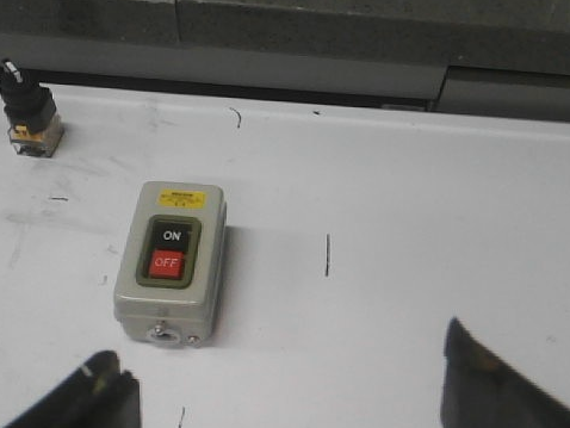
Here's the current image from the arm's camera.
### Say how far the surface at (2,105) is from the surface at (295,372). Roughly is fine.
34 centimeters

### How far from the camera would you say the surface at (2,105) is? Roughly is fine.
50 centimeters

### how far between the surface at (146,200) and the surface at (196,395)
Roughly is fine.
13 centimeters

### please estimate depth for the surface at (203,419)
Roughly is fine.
34 centimeters

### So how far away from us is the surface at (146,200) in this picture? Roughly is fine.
38 centimeters

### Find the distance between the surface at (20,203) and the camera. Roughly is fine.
44 centimeters

